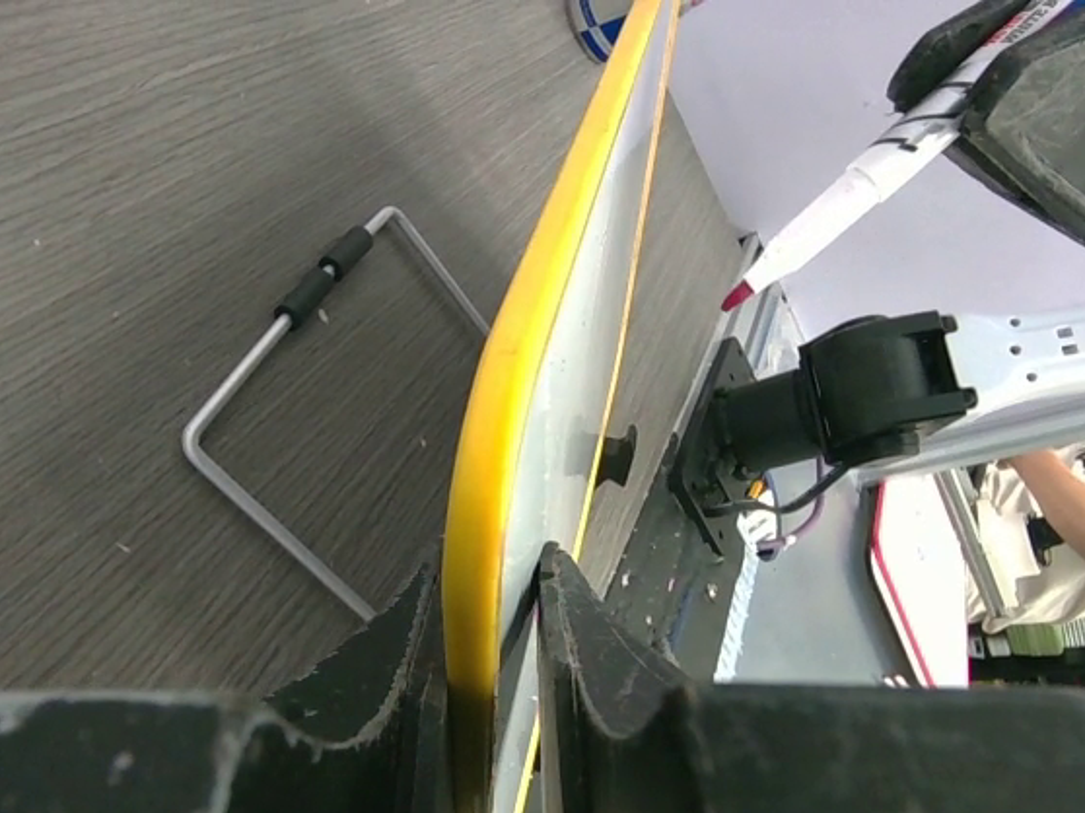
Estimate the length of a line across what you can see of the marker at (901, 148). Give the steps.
Physical size ≈ 1.0 cm
Endpoints: (885, 130), (920, 170)
Size in pixels = √((920 − 885)² + (170 − 130)²) = 53 px
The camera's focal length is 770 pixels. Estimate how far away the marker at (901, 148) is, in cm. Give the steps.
Distance = focal length × physical size ÷ size in pixels = 770 × 1.0 ÷ 53 = 14.5 cm
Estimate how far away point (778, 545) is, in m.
0.579
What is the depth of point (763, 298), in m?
0.732
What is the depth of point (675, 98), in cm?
69.6
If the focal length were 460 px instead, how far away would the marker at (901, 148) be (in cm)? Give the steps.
Distance = focal length × physical size ÷ size in pixels = 460 × 1.0 ÷ 53 = 8.7 cm
